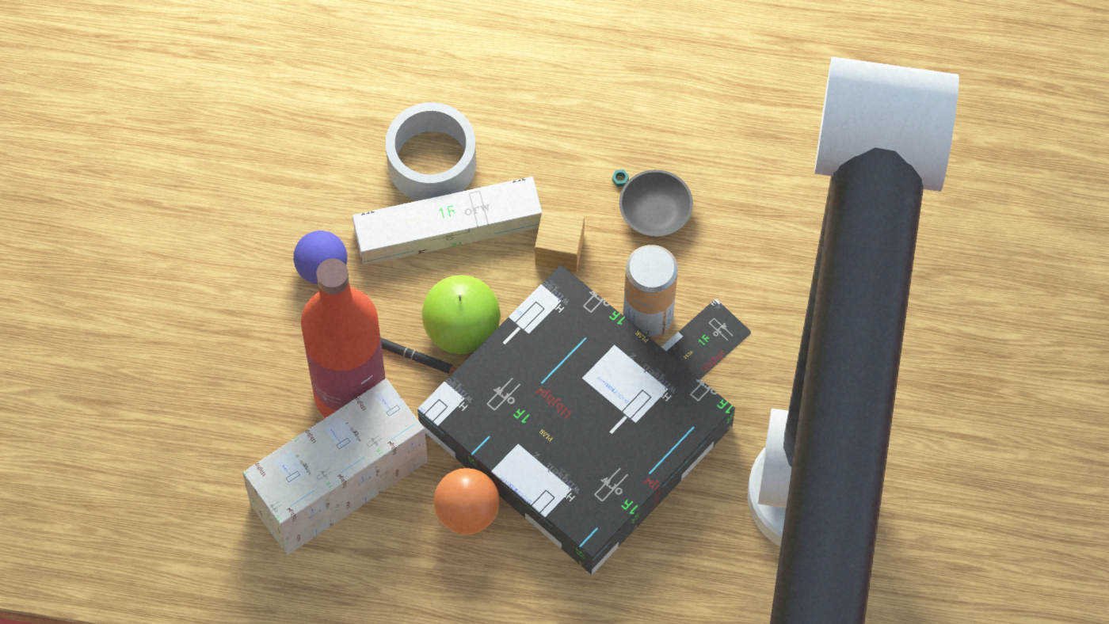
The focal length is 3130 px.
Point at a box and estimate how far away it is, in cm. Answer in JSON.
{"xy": [336, 466], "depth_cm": 312.3}
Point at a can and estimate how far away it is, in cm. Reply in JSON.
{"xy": [650, 290], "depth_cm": 316.0}
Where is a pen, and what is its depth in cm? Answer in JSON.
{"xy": [417, 356], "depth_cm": 326.2}
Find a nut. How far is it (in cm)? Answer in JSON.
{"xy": [620, 173], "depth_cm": 335.4}
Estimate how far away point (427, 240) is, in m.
3.294
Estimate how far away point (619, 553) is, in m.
3.186
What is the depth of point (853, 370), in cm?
248.0
